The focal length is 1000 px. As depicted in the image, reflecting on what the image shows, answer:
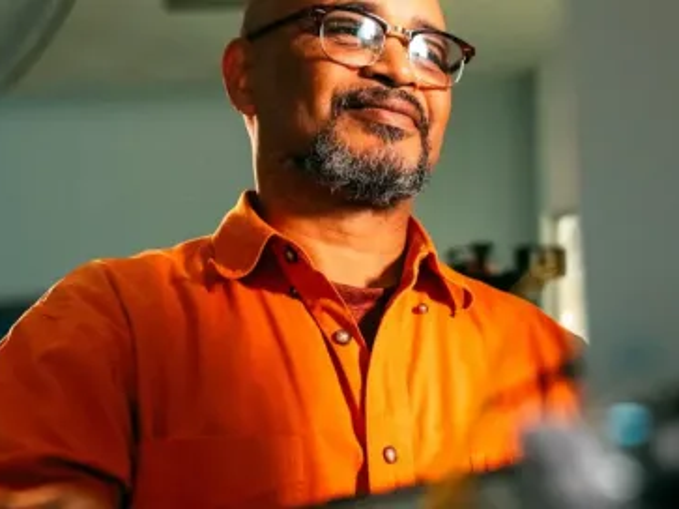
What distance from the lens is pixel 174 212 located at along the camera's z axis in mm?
1166

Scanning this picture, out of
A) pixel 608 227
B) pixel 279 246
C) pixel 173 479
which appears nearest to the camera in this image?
pixel 608 227

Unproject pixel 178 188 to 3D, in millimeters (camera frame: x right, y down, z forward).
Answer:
(-188, -78, 1168)

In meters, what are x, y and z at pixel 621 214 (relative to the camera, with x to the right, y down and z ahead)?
(0.08, -0.01, 0.28)

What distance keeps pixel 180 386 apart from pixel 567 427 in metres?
0.35

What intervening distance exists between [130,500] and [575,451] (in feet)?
1.17

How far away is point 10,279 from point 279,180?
0.63m

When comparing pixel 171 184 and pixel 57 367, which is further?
pixel 171 184

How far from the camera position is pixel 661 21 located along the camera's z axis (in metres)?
0.28

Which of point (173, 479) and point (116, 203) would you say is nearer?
point (173, 479)

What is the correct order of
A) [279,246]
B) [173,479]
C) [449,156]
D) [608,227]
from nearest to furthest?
[608,227] → [173,479] → [279,246] → [449,156]

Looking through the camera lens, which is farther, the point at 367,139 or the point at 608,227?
the point at 367,139

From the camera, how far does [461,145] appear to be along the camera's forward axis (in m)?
1.09

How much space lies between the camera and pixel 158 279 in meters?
0.61

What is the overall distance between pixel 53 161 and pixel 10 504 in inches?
31.4

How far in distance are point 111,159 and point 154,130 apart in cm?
6

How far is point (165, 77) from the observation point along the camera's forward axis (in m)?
1.25

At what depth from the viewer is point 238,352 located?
0.57 meters

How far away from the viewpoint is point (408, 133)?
64cm

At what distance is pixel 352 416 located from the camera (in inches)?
21.9

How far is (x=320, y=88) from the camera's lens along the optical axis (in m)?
0.65

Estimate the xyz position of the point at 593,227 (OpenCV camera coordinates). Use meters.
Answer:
(0.07, -0.01, 0.29)

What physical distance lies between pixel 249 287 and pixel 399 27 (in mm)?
196
